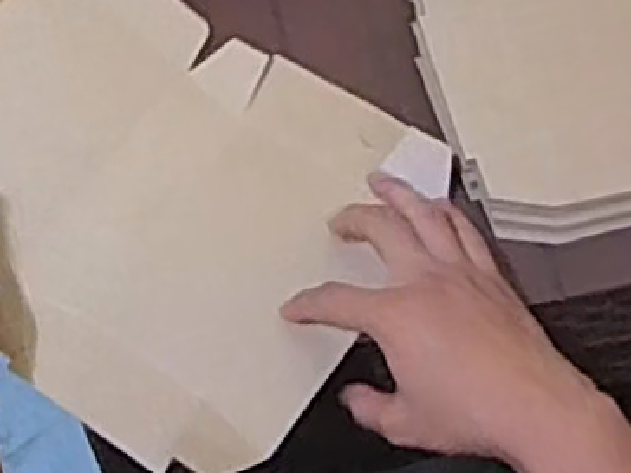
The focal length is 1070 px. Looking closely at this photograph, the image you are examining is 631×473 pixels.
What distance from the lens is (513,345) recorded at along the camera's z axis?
1.662 ft

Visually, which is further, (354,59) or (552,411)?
(354,59)

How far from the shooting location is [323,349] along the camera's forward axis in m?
0.60

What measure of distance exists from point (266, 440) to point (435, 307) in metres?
0.12

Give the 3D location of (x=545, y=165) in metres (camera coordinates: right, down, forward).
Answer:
(0.133, -0.041, 0.630)

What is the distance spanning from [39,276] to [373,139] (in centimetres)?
21.5

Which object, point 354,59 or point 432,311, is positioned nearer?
point 432,311

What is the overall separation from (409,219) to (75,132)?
0.22 m

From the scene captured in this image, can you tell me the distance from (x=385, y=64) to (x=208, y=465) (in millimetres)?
280

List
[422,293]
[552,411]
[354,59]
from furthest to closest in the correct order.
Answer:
[354,59] → [422,293] → [552,411]

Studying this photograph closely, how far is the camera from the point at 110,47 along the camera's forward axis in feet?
2.21

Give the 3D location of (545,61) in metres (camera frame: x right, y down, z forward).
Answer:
(0.140, -0.106, 0.664)

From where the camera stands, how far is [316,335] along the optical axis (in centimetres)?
60.0

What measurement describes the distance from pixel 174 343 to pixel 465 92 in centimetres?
22.8

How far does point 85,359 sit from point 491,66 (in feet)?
0.97

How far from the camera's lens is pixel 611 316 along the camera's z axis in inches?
25.59

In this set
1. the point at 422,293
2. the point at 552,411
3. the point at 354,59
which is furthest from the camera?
the point at 354,59

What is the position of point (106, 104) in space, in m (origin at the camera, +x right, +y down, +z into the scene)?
(-0.130, -0.081, 0.666)

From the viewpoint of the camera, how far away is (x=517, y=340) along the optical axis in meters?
0.51

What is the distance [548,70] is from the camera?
0.66 metres

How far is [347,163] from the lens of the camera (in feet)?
2.13

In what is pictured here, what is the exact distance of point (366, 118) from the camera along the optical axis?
657 millimetres
